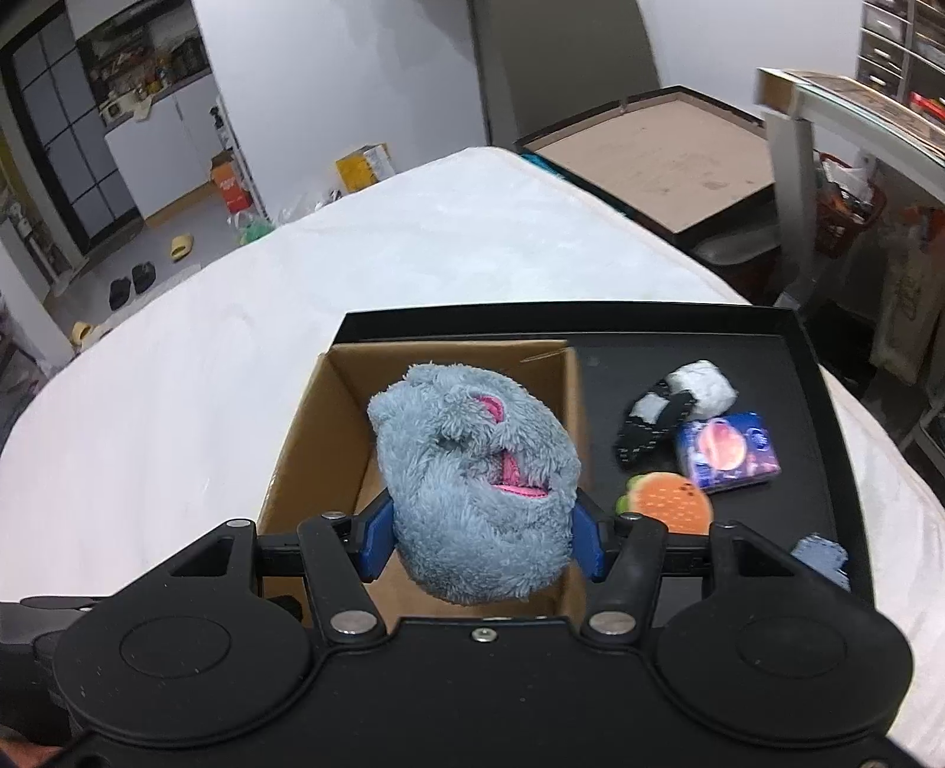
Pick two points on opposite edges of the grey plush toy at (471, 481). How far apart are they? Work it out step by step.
Real size ≈ 5.8 cm
Endpoints: (392, 498), (577, 459)
Size in the image = √((577 − 392)² + (498 − 459)²) = 189 px
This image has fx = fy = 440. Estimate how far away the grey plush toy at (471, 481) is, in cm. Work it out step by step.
Distance = focal length × real size / size in the image = 440 × 5.8 / 189 = 13.5 cm
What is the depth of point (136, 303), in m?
1.370
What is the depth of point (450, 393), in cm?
13.7
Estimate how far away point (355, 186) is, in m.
1.322
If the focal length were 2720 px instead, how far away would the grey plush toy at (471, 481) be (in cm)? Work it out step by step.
Distance = focal length × real size / size in the image = 2720 × 5.8 / 189 = 83.5 cm
